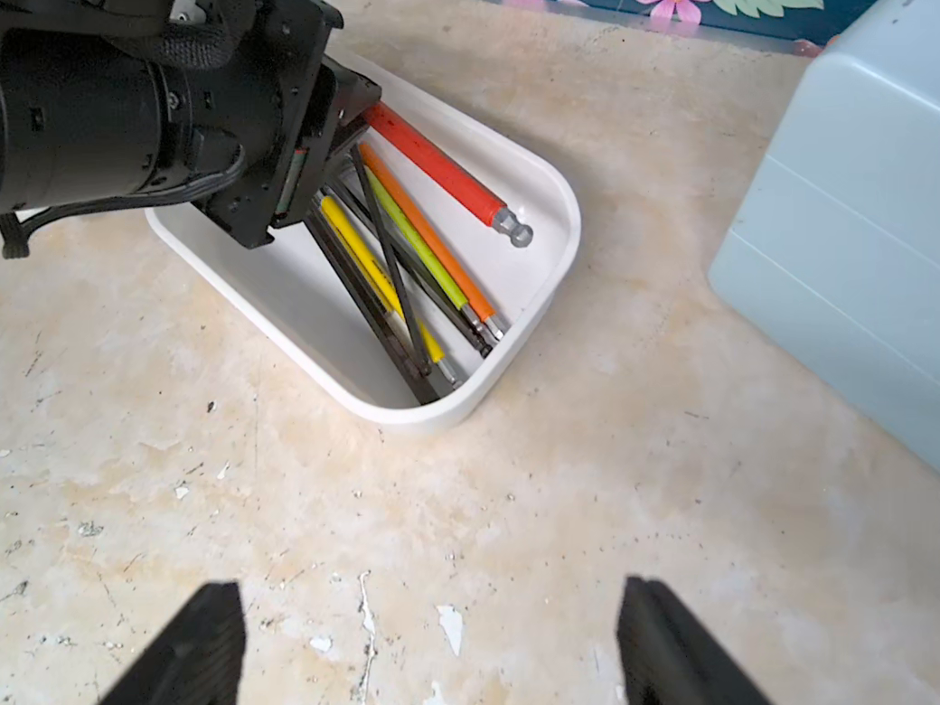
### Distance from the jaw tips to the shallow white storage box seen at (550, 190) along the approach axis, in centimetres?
About 25.3 cm

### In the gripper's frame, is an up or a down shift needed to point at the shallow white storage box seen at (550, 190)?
Down

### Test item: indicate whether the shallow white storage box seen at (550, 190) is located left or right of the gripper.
Right

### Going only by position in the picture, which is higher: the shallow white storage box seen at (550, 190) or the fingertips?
The shallow white storage box seen at (550, 190)

